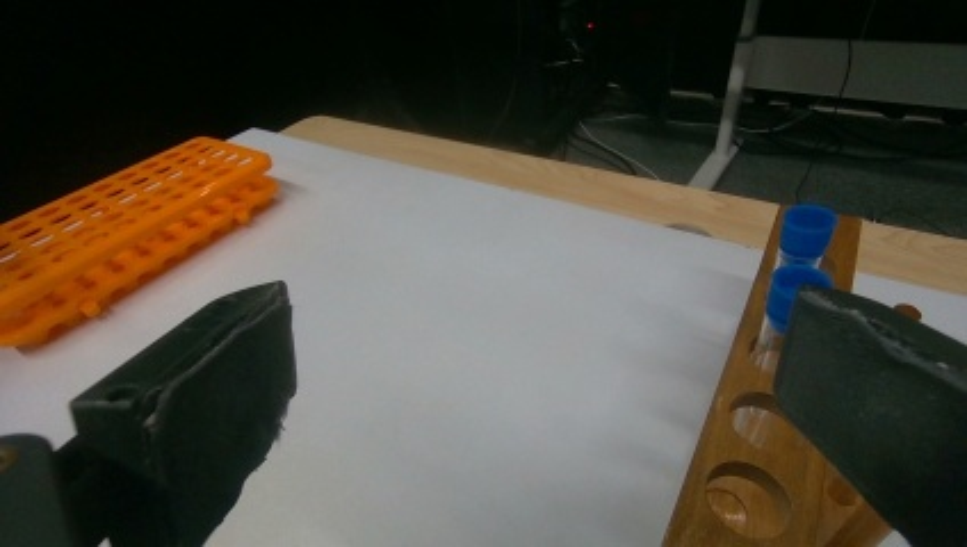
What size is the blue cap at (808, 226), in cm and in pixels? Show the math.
True size ≈ 1.8 cm
Endpoints: (808, 206), (808, 256)
Size in the image = 256 - 206 = 50 px
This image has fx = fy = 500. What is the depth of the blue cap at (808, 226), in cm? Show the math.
Distance from the camera = focal length * true size / size in the image = 500 * 1.8 / 50 = 18.0 cm
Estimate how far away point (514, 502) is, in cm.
23.4
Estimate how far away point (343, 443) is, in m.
0.269
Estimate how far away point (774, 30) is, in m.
1.439
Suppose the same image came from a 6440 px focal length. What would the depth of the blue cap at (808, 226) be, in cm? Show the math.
Distance from the camera = focal length * true size / size in the image = 6440 * 1.8 / 50 = 231.8 cm
